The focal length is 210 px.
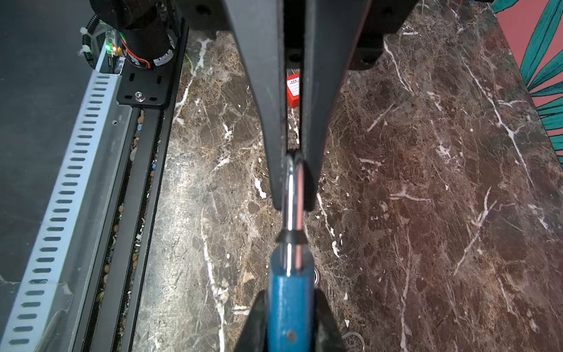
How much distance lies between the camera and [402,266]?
305 mm

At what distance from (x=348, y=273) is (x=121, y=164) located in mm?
347

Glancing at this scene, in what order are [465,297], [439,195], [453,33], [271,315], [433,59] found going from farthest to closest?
[453,33] > [433,59] > [439,195] > [465,297] > [271,315]

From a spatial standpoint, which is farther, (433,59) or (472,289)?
(433,59)

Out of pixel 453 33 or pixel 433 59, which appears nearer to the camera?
pixel 433 59

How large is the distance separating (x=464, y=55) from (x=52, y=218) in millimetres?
766

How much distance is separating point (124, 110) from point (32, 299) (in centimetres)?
24.2

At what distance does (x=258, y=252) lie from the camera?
11.46 inches

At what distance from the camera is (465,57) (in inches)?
18.03

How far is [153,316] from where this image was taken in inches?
10.13

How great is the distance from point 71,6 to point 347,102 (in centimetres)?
50.4

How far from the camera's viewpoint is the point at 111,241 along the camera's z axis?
0.280 m

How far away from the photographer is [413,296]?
0.293 metres

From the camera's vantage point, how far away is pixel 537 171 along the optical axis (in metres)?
0.383

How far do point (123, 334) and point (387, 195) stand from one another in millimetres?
388

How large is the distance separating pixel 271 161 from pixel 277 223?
23.3cm

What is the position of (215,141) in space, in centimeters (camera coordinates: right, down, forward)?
(-10.1, -4.9, 33.6)

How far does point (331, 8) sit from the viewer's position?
0.217ft

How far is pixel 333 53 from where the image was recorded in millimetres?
70

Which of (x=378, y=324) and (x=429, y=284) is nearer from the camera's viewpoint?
(x=378, y=324)

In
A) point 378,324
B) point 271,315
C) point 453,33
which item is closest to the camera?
point 271,315

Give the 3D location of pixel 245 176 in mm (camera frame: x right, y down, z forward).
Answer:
(-52, 1, 323)

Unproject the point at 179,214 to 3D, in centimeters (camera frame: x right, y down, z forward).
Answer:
(-13.8, 4.9, 29.7)
